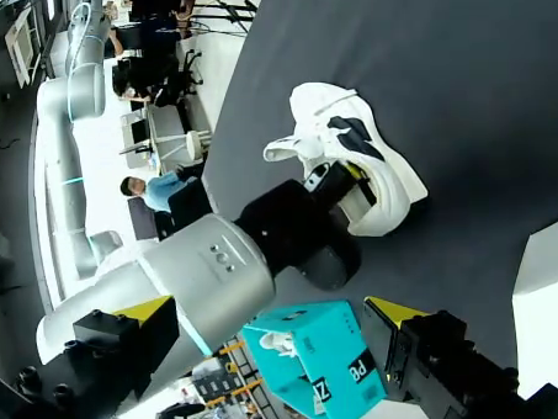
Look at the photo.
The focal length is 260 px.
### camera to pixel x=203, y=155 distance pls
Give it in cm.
approx. 293.9 cm

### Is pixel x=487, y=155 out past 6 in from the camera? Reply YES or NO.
YES

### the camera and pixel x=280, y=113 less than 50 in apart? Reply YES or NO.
YES

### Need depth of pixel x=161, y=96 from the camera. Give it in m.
approx. 3.117 m

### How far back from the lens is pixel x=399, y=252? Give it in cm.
approx. 38.7 cm

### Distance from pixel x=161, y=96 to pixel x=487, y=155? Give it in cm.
approx. 375.4 cm

